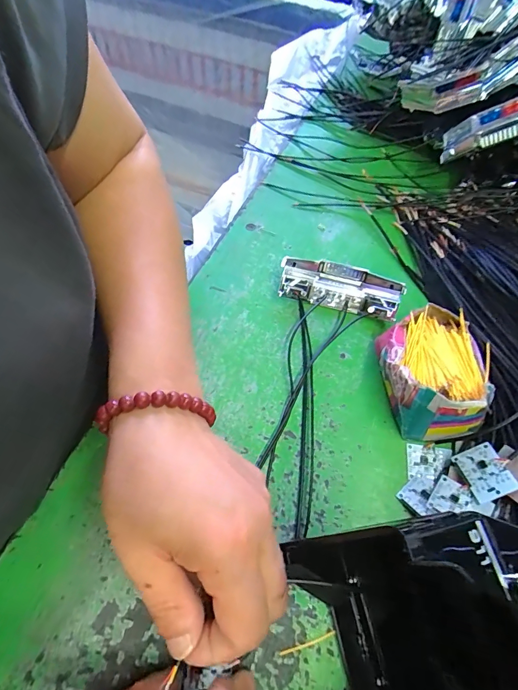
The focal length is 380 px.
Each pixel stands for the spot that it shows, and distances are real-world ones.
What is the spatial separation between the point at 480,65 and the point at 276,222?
21.2 cm

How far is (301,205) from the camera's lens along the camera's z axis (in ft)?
1.222

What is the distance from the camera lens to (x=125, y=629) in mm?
209

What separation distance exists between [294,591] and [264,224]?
0.960 ft

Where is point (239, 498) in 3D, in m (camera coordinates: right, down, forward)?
(-0.009, 0.069, 0.170)

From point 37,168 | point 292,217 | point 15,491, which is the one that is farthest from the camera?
point 292,217

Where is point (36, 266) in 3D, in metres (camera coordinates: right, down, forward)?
(-0.093, -0.033, 0.159)

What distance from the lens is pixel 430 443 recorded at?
26.4cm

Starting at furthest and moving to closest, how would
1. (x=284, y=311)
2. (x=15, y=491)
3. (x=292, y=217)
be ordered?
(x=292, y=217), (x=284, y=311), (x=15, y=491)

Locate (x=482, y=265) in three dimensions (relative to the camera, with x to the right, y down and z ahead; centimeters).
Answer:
(18.6, -6.6, 31.4)

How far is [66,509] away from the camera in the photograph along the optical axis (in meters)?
0.235

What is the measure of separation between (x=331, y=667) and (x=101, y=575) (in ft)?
0.451

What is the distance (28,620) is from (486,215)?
0.446 m

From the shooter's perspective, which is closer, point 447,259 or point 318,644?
point 318,644

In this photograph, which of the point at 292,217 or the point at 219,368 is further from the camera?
the point at 292,217

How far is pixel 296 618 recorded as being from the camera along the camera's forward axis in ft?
0.705

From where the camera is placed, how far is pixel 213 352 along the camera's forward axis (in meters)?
0.292

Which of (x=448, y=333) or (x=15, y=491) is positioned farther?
(x=448, y=333)

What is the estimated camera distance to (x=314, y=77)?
502mm

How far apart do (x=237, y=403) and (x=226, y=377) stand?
2.3 centimetres

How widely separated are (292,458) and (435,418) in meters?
0.096

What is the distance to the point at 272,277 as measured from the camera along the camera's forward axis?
328 millimetres

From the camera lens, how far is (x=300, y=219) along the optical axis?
366 millimetres
